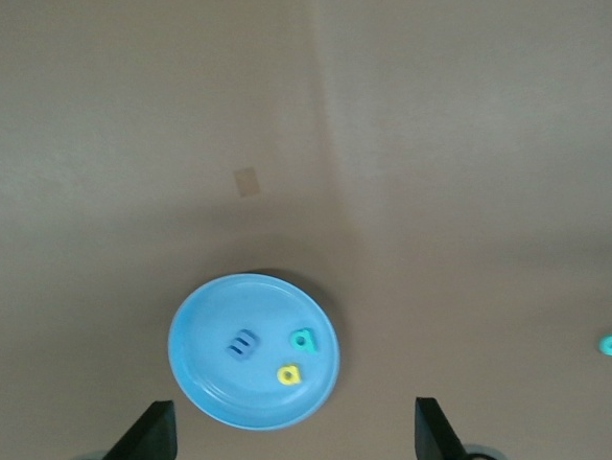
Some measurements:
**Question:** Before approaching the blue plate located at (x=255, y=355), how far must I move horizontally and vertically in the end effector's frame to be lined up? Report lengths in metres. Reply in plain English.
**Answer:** It's 0.072 m left and 0.090 m down.

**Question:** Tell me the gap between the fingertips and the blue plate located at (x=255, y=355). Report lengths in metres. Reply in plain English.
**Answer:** Around 0.339 m to the blue plate.

